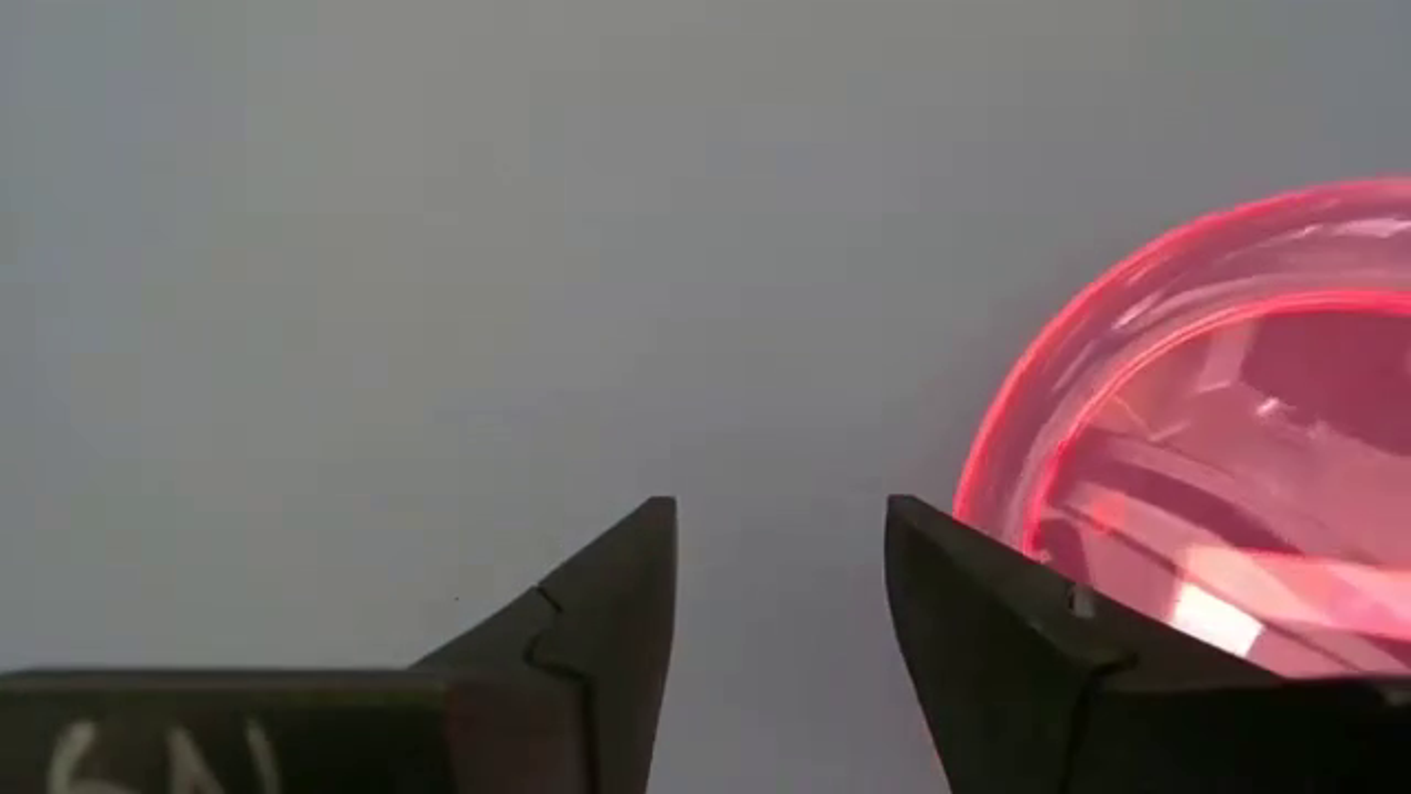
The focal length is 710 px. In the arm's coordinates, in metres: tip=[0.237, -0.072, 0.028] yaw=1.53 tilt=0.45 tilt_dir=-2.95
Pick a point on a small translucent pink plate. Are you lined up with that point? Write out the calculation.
Small translucent pink plate: at (1235, 442)
Where the gripper would land: (781, 506)
Gap right in the image: about 0.086 m
Gap up in the image: about 0.013 m
Image right, in the arm's axes = (cos(yaw), sin(yaw)) = (cos(1.53), sin(1.53)) = (0.041, 0.999)
Image up, in the arm's axes = (-sin(yaw), cos(yaw)) = (-0.999, 0.041)
Move = gap right * image right + gap up * image up = 0.086 * (0.041, 0.999) + 0.013 * (-0.999, 0.041) = (-0.009, 0.086) m
Target = tip + move = (0.237, -0.072) + (-0.009, 0.086) = (0.228, 0.014) m
Distance to move = sqrt((-0.009)^2 + 0.086^2) = 0.086 m
Lined up (within 0.02 m)? 0.086 >= 0.02, so no
